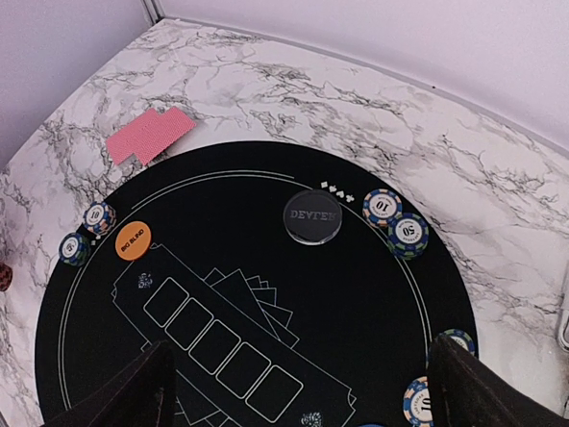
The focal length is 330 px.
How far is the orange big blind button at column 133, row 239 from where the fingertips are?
31.6cm
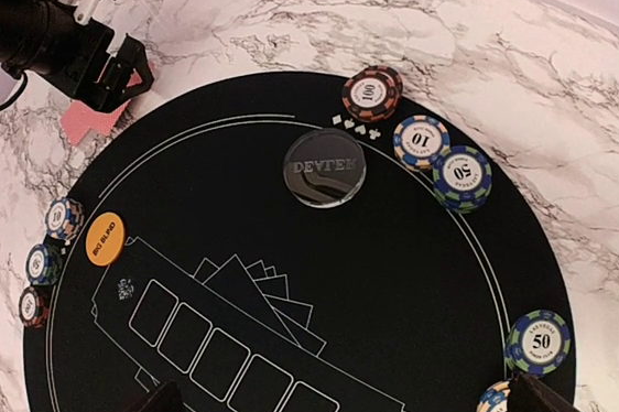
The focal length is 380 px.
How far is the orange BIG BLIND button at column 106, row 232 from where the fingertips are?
29.2cm
